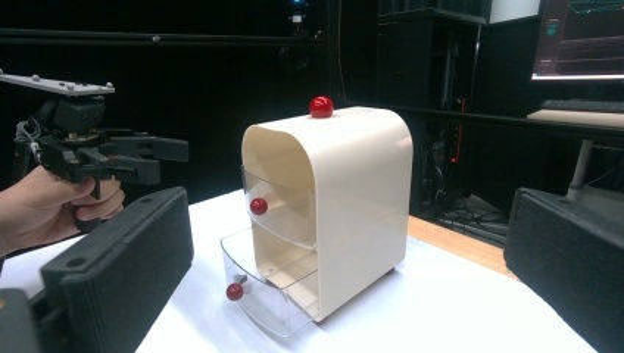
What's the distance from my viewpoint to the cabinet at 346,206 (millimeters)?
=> about 311 mm
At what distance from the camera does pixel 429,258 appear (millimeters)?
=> about 458 mm
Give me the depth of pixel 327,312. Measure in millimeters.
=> about 334 mm
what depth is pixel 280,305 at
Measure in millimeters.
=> about 295 mm
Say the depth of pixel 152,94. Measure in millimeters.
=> about 1204 mm
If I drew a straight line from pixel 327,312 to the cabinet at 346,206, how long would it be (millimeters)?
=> about 117 mm
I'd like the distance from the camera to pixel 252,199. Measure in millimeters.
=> about 328 mm
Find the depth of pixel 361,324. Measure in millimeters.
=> about 347 mm
